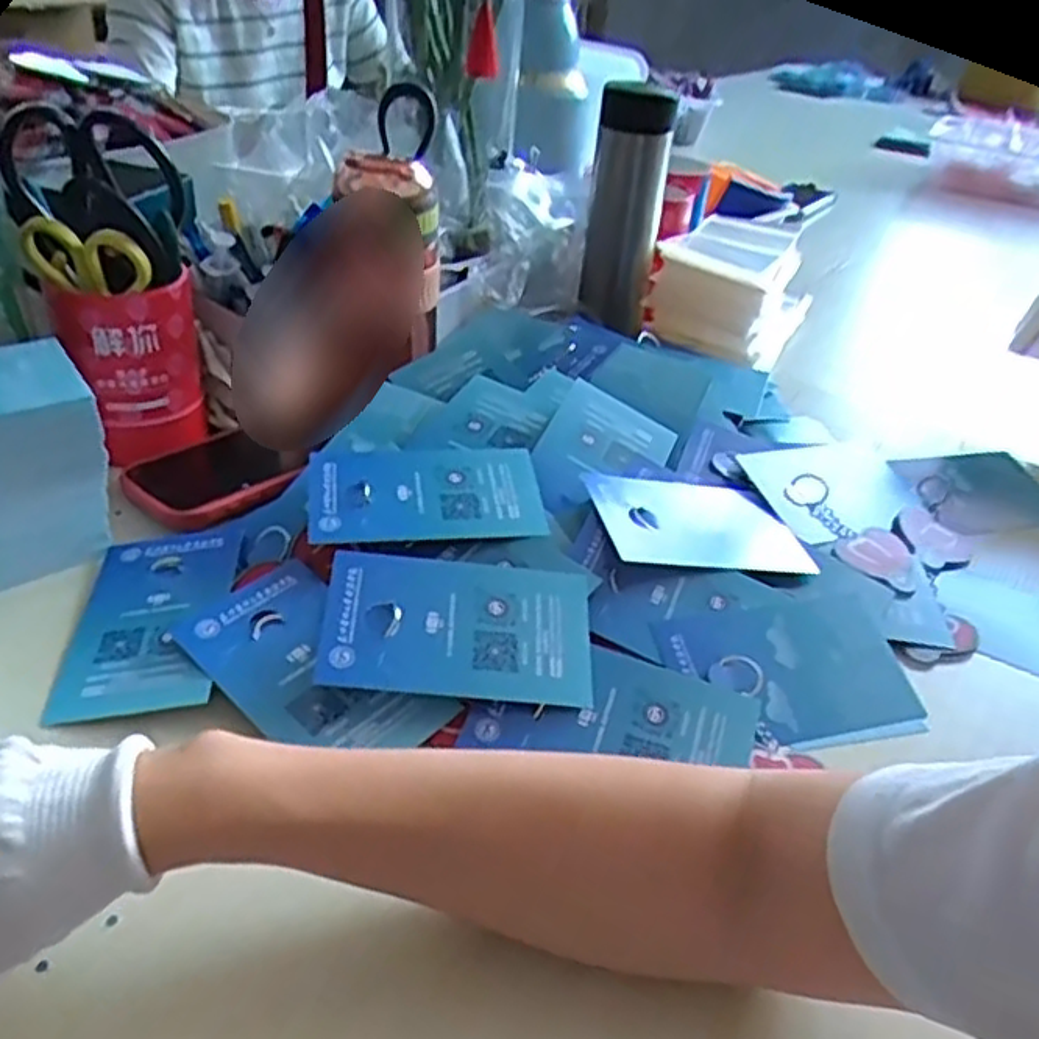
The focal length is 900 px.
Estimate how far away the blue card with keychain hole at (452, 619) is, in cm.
46.0
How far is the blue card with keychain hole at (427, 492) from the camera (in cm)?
53.9
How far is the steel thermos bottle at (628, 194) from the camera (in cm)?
84.2
